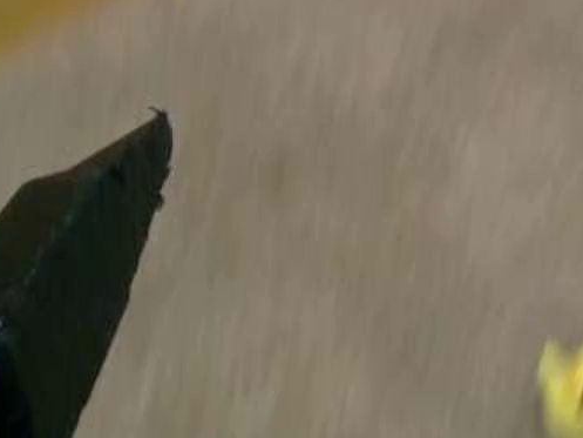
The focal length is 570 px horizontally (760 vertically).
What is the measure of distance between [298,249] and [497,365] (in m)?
0.16

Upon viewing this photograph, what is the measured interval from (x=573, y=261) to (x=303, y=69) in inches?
10.72

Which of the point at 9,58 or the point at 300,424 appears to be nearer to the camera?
the point at 300,424

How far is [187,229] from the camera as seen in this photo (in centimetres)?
46.8

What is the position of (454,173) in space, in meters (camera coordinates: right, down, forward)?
(0.134, -0.028, 0.456)

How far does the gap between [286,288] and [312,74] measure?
17.6cm

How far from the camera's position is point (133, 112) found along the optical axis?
0.54 m

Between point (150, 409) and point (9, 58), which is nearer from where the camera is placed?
point (150, 409)

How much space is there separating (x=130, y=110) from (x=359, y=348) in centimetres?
28.1

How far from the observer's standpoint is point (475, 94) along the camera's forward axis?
49.3cm

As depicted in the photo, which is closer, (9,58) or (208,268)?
(208,268)

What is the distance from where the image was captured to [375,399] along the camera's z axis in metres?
0.38

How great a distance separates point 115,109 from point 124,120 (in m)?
0.02

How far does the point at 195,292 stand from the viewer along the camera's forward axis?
1.440ft

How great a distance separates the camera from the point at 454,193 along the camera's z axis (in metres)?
0.45

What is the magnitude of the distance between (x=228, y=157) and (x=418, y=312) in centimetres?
19.4

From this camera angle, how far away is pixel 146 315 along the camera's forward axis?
0.44 meters

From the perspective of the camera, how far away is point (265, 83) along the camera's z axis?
535 millimetres

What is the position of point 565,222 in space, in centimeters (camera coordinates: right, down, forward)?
(21.0, 0.3, 41.7)

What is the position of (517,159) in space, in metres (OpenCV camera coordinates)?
(0.187, -0.036, 0.453)

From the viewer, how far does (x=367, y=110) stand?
50.0 cm
